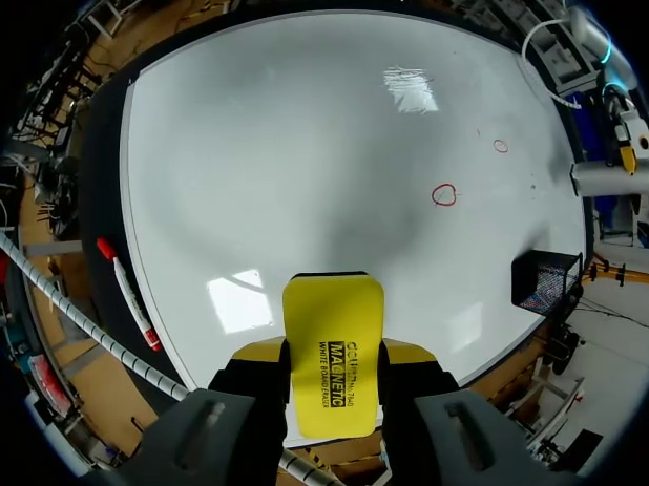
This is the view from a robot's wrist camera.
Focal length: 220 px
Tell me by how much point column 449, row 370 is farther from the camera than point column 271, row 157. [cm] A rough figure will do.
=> 3
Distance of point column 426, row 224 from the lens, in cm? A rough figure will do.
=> 21
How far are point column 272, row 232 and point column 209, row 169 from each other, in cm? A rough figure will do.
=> 9
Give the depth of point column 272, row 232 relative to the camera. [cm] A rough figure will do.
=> 20
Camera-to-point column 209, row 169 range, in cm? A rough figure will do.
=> 19
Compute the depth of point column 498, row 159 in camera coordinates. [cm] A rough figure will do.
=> 22
